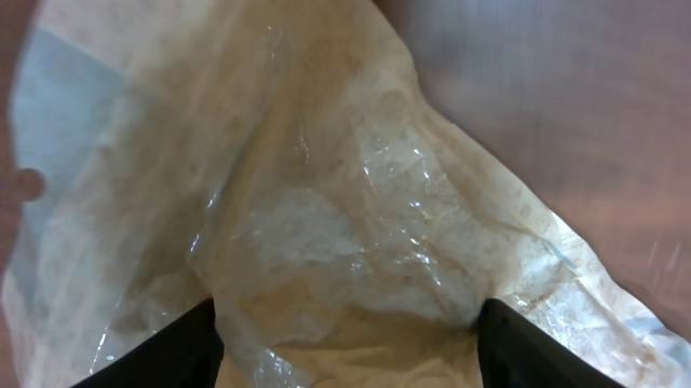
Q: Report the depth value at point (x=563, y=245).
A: 9.8 cm
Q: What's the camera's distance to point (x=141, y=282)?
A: 10.9 cm
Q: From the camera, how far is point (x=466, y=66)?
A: 8.3 cm
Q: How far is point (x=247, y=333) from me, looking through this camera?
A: 9.7 cm
